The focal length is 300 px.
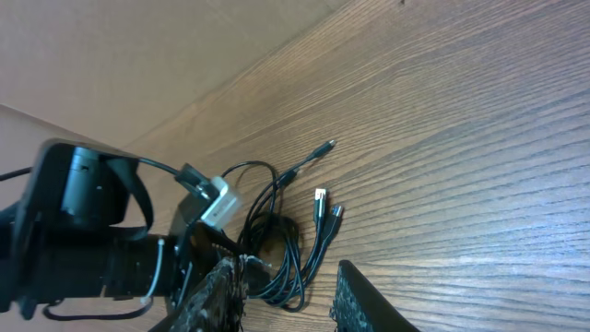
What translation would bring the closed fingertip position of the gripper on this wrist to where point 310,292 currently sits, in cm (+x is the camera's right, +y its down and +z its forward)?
(2.0, 10.6, 23.4)

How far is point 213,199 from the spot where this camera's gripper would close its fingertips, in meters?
0.192

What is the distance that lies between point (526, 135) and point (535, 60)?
70 mm

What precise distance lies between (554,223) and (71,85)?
0.847m

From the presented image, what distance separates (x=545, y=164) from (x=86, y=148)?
35.0cm

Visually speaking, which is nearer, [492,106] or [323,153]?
[492,106]

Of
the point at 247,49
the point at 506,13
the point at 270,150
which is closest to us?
the point at 506,13

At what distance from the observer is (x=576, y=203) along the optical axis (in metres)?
0.210

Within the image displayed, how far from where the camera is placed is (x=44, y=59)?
0.590 m

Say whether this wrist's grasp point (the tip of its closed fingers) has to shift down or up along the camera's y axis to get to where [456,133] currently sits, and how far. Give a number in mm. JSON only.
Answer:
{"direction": "up", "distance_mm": 64}

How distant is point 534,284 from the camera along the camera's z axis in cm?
21.1

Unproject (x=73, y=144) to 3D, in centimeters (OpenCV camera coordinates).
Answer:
(-16.1, -1.5, 21.8)

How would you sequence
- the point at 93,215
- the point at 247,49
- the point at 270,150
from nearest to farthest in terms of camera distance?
the point at 93,215 → the point at 270,150 → the point at 247,49

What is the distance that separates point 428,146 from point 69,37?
627mm

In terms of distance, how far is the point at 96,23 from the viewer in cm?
50.5

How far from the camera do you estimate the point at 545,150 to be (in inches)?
9.11

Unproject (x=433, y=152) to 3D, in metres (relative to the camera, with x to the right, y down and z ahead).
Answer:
(0.137, -0.011, 0.289)

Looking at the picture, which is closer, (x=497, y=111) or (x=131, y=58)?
(x=497, y=111)

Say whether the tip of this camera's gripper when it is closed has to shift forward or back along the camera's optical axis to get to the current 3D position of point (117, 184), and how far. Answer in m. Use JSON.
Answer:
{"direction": "forward", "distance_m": 0.142}

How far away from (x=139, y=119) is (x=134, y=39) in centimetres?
28.8

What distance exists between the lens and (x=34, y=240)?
8.37 inches

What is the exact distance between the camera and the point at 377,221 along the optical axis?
30.4 cm

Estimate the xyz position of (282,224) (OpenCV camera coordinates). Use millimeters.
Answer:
(-12, 75, 373)

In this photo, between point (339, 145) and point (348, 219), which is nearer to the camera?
point (348, 219)

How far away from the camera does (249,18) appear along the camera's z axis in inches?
19.06

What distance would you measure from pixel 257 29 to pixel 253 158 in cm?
21.8

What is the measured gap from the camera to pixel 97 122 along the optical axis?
2.632ft
